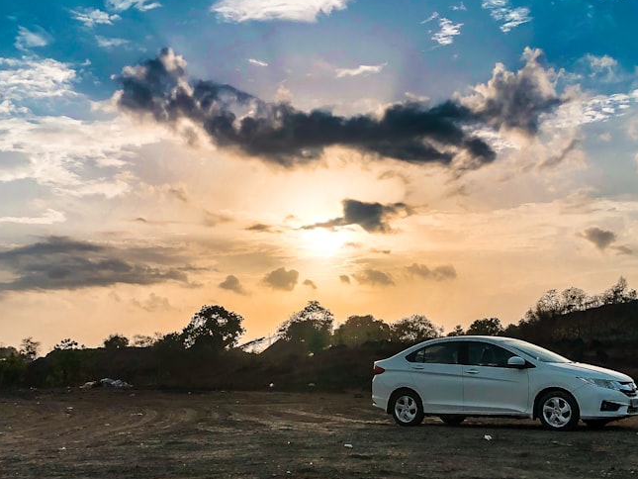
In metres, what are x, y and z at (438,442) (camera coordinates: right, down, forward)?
(1.95, 3.31, 13.02)

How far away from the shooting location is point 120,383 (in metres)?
41.3

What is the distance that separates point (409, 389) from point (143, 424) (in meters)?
6.35

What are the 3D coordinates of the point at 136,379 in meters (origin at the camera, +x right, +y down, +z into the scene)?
(-11.82, 9.12, 52.52)

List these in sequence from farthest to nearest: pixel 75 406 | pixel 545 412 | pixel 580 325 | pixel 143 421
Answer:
1. pixel 580 325
2. pixel 75 406
3. pixel 143 421
4. pixel 545 412

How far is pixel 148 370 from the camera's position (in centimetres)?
5433

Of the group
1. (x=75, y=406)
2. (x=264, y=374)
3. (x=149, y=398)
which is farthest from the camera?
(x=264, y=374)

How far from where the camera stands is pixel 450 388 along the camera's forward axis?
51.2 feet

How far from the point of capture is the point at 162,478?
9963mm

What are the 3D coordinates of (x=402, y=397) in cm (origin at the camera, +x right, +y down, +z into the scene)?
(167, 317, 1610)

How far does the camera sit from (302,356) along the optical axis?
45.7 metres

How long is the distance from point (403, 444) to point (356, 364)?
27.2m

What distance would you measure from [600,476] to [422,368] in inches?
257

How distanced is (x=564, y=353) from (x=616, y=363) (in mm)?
2855

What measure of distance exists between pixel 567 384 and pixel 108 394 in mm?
24457

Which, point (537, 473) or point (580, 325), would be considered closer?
point (537, 473)

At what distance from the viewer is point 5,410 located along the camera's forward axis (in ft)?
81.2

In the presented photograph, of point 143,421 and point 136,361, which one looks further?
point 136,361

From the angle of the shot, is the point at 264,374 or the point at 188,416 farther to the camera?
the point at 264,374

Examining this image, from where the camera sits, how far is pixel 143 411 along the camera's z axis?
23.0m

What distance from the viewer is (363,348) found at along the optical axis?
4358cm

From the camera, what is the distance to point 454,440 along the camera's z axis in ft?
43.6

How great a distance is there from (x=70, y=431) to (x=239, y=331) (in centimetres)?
4366
